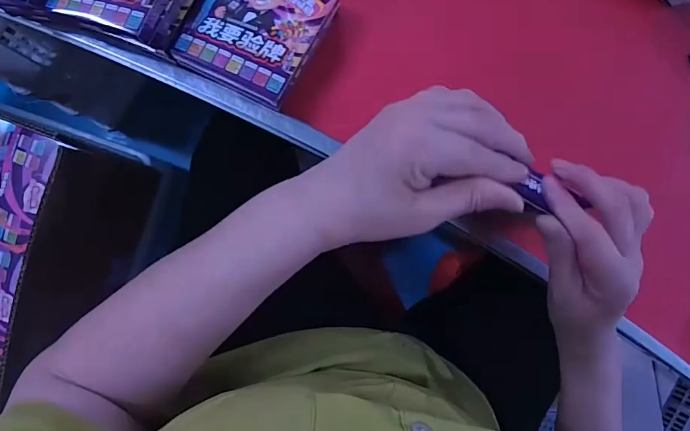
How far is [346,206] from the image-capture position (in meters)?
0.241

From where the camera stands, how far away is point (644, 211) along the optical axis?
0.249 m

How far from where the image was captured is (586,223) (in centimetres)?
24.2

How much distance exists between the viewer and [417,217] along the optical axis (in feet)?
0.780

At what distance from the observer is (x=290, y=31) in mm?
299

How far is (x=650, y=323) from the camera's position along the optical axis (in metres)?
0.384

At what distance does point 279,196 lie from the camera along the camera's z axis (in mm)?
267

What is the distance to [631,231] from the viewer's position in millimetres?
241
